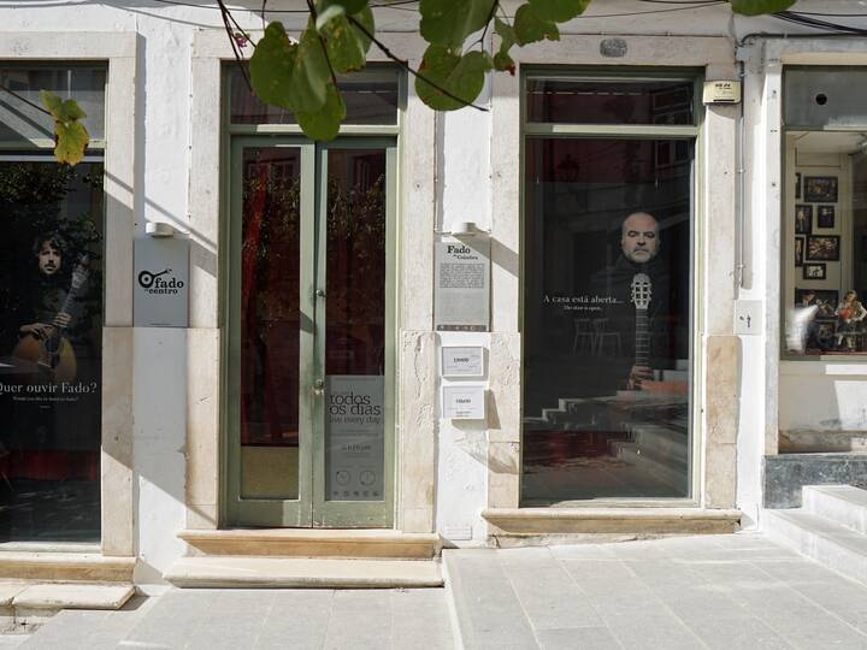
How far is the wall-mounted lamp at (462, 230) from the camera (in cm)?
629.7
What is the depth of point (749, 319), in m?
6.395
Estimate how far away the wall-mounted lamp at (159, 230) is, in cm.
627.3
